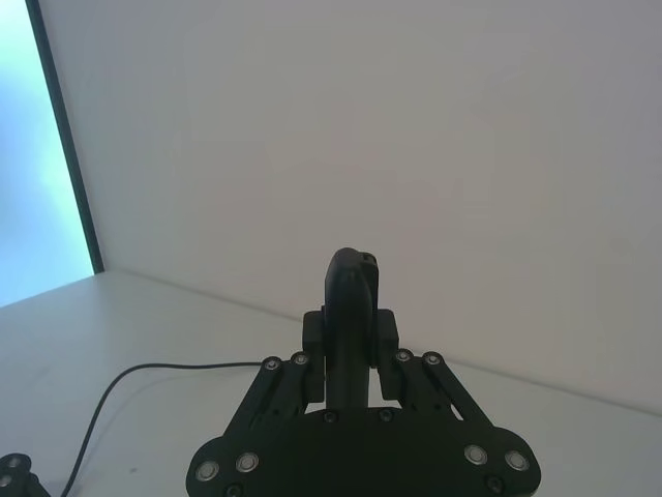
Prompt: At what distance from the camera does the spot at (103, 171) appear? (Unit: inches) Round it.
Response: Around 32in

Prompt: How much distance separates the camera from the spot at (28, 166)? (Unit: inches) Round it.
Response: Around 33in

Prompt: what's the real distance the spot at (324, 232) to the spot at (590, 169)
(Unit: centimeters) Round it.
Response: Around 33cm

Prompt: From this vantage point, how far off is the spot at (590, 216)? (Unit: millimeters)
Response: Around 418mm

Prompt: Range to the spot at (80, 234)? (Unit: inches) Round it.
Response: Around 35in

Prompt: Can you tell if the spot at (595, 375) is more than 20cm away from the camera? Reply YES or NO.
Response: YES

